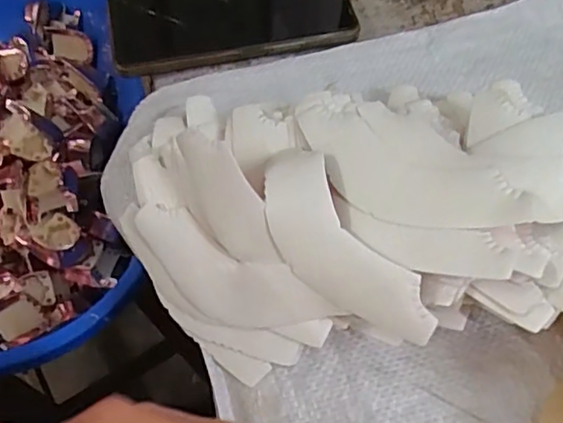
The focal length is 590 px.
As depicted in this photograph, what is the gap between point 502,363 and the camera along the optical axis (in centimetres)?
28.2

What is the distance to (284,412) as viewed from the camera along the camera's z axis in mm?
271

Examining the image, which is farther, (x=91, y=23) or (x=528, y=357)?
(x=91, y=23)

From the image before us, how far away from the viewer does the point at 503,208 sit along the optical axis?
0.814 feet

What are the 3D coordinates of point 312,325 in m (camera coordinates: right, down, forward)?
(0.014, 0.053, 0.276)

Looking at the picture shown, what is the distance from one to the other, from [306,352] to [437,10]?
26.9 centimetres

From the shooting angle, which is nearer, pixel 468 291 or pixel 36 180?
pixel 468 291

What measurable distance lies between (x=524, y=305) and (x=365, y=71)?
0.19m

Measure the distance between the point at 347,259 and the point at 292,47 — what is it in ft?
0.61

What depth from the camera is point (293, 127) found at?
0.30 m

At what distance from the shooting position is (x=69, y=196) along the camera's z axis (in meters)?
0.48

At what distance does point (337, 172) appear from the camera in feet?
0.93

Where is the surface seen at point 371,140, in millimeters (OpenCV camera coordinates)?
(43, -34, 287)

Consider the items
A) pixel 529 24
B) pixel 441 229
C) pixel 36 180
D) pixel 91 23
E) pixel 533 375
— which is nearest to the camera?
pixel 441 229

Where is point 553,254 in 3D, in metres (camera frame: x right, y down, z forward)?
(0.116, 0.018, 0.254)

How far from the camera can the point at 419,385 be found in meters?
0.28

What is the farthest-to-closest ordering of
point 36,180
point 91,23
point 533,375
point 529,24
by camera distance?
point 91,23
point 36,180
point 529,24
point 533,375

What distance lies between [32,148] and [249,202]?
0.946 ft

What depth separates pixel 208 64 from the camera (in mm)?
387

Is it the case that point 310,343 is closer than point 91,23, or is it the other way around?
point 310,343

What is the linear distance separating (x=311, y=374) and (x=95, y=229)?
10.83 inches

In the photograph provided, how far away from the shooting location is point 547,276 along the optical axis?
251mm

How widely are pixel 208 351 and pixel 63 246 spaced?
0.23 meters
